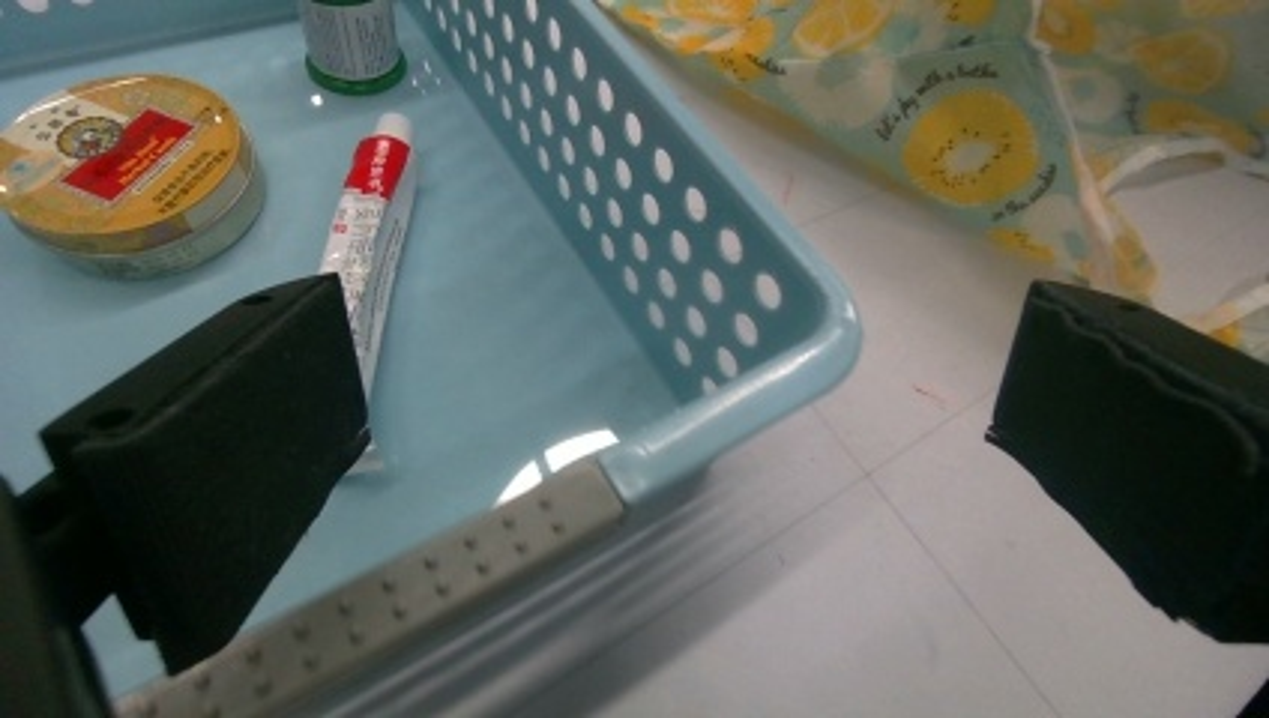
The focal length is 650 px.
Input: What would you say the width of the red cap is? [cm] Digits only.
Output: 1.6
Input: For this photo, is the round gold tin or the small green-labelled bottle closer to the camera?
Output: round gold tin
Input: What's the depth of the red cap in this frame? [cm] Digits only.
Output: 21.6
